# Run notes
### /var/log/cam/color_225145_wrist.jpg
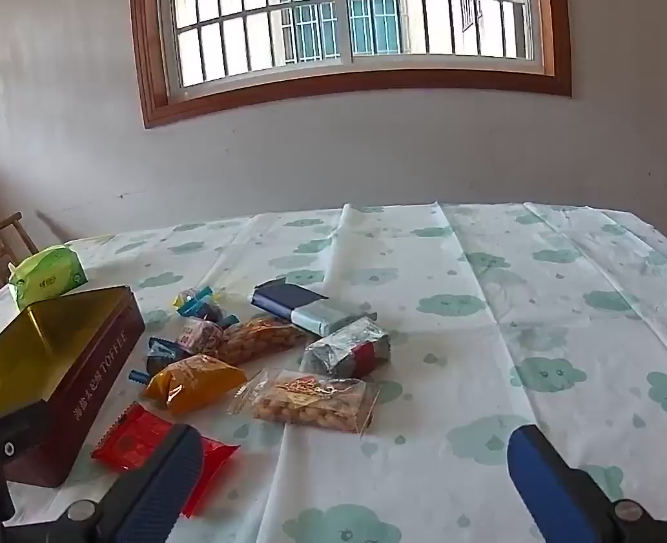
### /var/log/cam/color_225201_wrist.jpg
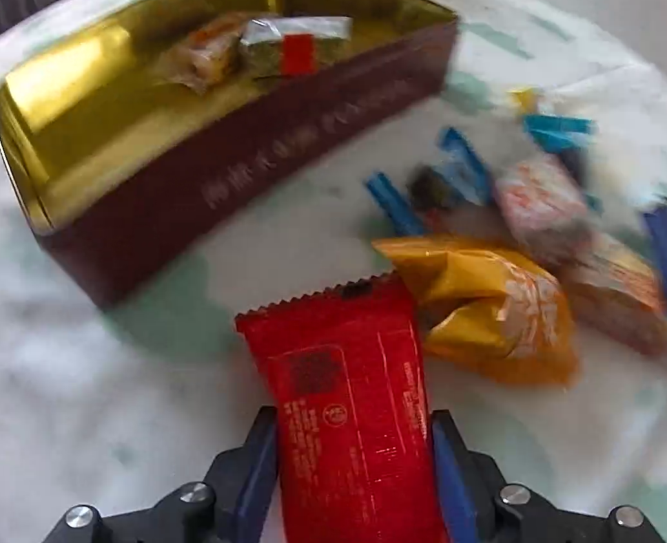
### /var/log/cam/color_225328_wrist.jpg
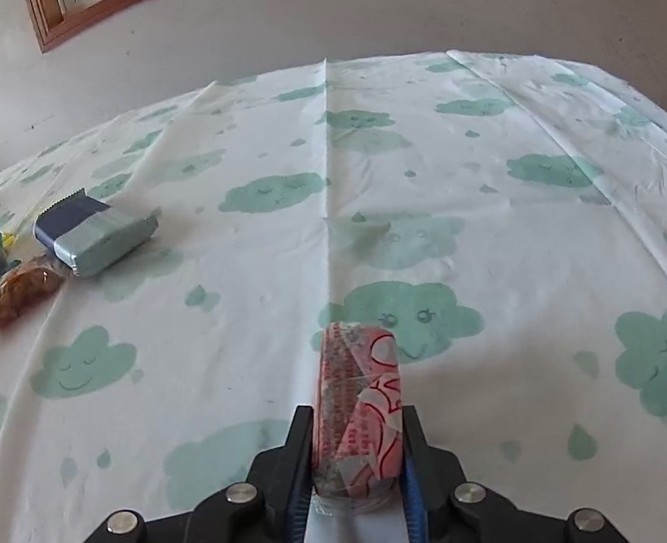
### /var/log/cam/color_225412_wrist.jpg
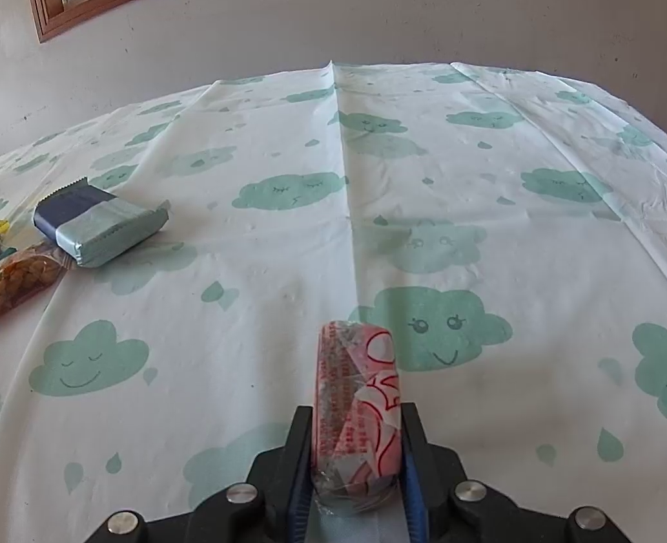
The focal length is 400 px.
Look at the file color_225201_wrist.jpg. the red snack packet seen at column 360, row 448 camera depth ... 10.1 centimeters
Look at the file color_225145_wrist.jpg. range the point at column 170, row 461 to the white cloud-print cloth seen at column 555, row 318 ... 36.3 centimeters
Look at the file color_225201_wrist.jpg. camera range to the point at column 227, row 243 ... 16.5 centimeters
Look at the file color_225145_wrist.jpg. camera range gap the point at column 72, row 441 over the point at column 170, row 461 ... 15.3 centimeters
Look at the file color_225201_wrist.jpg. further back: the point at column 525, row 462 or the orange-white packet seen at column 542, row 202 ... the orange-white packet seen at column 542, row 202
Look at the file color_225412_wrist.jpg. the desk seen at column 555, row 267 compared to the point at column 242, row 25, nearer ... the desk seen at column 555, row 267
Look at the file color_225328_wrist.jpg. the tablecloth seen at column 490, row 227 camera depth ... 19.3 centimeters
